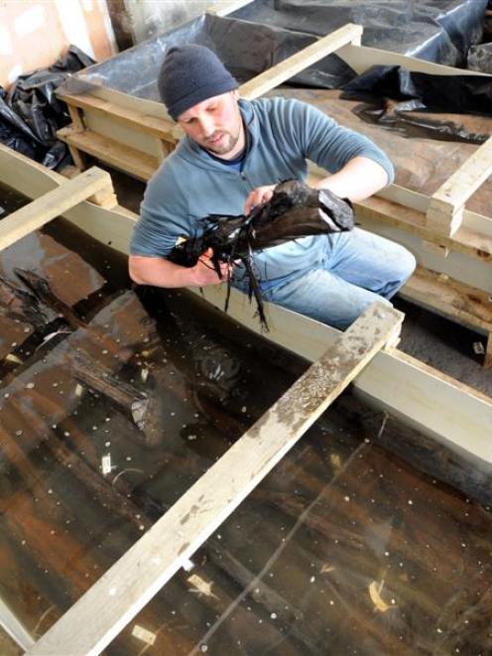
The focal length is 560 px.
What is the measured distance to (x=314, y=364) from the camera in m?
1.54

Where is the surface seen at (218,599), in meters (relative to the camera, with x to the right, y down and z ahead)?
(-0.07, 0.69, 1.44)

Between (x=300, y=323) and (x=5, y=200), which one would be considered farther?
(x=5, y=200)

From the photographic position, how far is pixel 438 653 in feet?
4.29

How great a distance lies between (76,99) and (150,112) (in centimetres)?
54

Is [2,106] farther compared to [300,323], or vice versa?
[2,106]

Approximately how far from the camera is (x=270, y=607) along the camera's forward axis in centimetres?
141

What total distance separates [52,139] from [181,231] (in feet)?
6.62

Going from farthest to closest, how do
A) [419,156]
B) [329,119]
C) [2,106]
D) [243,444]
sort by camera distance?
1. [2,106]
2. [419,156]
3. [329,119]
4. [243,444]

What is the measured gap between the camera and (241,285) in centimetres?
188

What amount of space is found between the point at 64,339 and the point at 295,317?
90 centimetres

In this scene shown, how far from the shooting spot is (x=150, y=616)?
4.67ft

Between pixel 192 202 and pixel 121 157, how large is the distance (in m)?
1.46

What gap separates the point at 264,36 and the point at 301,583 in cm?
292

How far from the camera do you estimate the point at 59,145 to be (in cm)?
332

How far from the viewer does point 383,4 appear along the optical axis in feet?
10.6

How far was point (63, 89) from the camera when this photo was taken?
2975mm

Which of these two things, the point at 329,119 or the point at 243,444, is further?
the point at 329,119

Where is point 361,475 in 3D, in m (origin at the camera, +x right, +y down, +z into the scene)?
(0.33, 0.43, 1.63)

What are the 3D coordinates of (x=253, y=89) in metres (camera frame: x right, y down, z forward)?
(0.03, -1.06, 2.50)

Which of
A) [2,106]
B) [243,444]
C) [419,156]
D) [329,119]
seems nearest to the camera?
[243,444]

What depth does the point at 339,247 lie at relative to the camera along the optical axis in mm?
1963

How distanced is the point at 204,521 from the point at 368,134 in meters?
2.01
